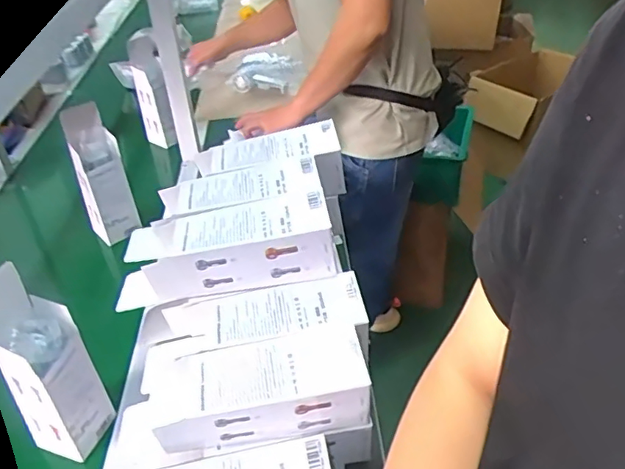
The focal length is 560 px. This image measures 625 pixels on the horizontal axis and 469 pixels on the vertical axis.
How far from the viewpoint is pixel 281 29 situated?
1.389 metres

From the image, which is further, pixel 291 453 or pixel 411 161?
pixel 411 161

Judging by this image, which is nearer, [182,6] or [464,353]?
[464,353]

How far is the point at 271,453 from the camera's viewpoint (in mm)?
512

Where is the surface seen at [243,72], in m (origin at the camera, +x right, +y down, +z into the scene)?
(-0.172, -0.406, 1.395)

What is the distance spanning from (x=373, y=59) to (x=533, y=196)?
2.747 ft

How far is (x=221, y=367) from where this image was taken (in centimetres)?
51.1

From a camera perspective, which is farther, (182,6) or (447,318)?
(447,318)

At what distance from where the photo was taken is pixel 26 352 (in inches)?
23.21

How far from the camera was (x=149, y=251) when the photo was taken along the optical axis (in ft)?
2.098

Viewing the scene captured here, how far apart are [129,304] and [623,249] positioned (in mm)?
497

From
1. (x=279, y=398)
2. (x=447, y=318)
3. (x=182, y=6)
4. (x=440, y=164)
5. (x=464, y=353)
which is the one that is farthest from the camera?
(x=447, y=318)

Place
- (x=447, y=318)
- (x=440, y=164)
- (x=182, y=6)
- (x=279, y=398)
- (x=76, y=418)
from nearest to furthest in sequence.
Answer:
(x=279, y=398)
(x=76, y=418)
(x=440, y=164)
(x=182, y=6)
(x=447, y=318)

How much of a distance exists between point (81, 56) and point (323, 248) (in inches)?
47.66

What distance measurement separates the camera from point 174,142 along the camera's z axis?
1282 millimetres

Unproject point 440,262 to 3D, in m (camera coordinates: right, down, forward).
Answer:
(0.408, 0.090, 1.768)

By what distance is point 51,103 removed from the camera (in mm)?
1404

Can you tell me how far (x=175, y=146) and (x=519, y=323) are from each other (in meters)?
1.100

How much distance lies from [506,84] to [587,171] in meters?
2.359

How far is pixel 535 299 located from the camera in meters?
0.290

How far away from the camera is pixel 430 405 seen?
0.397 m

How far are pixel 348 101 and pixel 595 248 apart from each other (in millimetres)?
958

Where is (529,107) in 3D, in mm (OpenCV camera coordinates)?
(952, -558, 2447)
